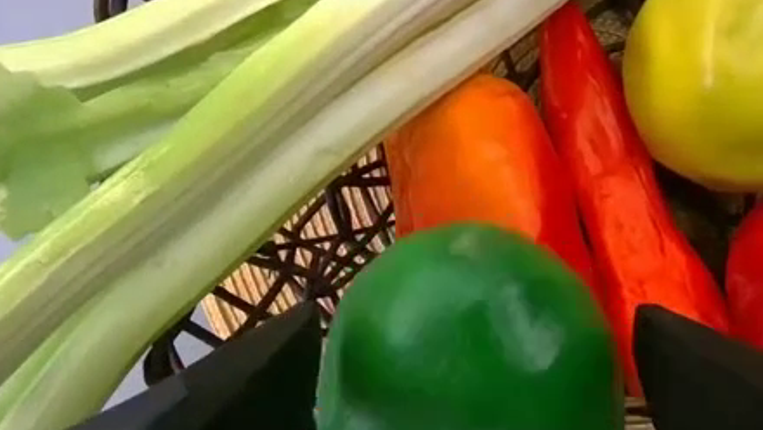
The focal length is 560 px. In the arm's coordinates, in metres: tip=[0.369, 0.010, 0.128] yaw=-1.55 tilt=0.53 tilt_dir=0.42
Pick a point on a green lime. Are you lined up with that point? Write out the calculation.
Green lime: at (465, 380)
Where the gripper would land: (480, 326)
Gap right in the image ≈ -0.002 m
Gap up in the image ≈ -0.009 m
Image right, in the arm's axes = (cos(yaw), sin(yaw)) = (cos(-1.55), sin(-1.55)) = (0.021, -1.000)
Image up, in the arm's axes = (-sin(yaw), cos(yaw)) = (1.000, 0.021)
Move = gap right × image right + gap up × image up = -0.002 × (0.021, -1.000) + (-0.009) × (1.000, 0.021) = (-0.009, 0.002) m
Goal = tip + move = (0.369, 0.010) + (-0.009, 0.002) = (0.360, 0.012) m
Distance to move = √((-0.009)² + 0.002²) = 0.009 m
Lined up (within 0.02 m)? 0.009 < 0.02, so yes
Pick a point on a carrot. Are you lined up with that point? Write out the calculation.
Carrot: at (474, 155)
Where the gripper would land: (480, 326)
Gap right in the image ≈ -0.008 m
Gap up in the image ≈ 0.047 m
Image right, in the arm's axes = (cos(yaw), sin(yaw)) = (cos(-1.55), sin(-1.55)) = (0.021, -1.000)
Image up, in the arm's axes = (-sin(yaw), cos(yaw)) = (1.000, 0.021)
Move = gap right × image right + gap up × image up = -0.008 × (0.021, -1.000) + 0.047 × (1.000, 0.021) = (0.047, 0.009) m
Goal = tip + move = (0.369, 0.010) + (0.047, 0.009) = (0.416, 0.019) m
Distance to move = √(0.047² + 0.009²) = 0.048 m
Lined up (within 0.02 m)? 0.048 ≥ 0.02, so no
